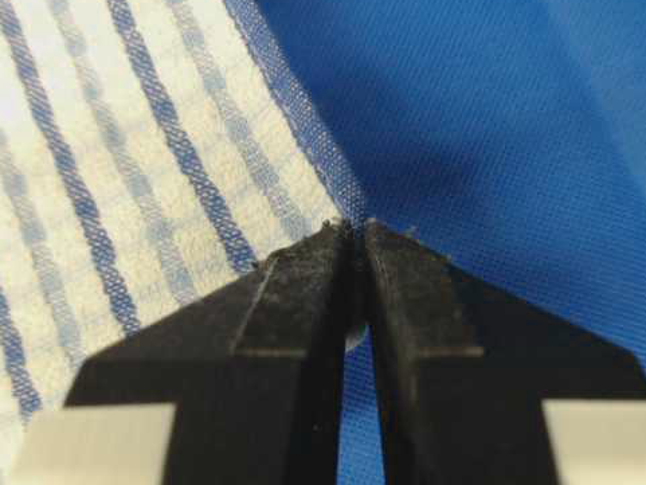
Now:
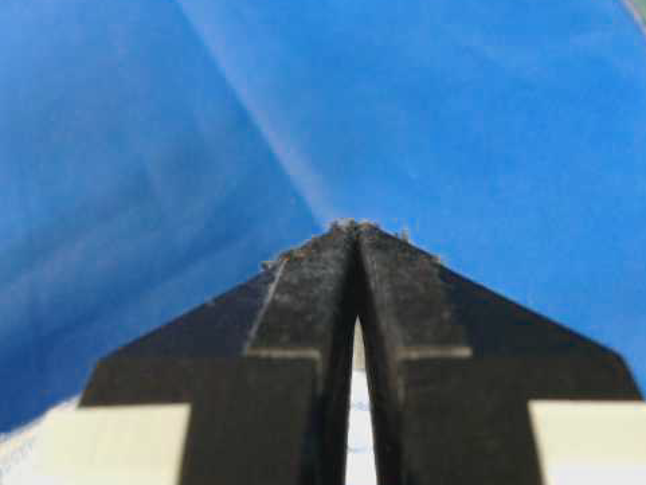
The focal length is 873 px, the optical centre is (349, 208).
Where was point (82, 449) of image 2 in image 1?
on the gripper
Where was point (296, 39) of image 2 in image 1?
out of view
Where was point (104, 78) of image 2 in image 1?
out of view
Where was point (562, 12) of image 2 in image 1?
out of view
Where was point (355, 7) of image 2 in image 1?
out of view
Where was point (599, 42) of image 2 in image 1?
out of view
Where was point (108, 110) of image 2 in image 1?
out of view
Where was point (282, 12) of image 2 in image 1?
out of view
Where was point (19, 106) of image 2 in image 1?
out of view
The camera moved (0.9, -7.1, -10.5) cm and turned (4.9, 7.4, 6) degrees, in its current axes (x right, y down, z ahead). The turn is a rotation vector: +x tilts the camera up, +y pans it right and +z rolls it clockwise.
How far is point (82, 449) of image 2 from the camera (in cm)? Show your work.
In image 1: it moves with the camera, so can't triangulate
Estimated depth ≈ 7.2 cm
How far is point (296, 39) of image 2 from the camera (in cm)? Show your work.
In image 1: out of view, so can't triangulate
Estimated depth ≈ 35.6 cm
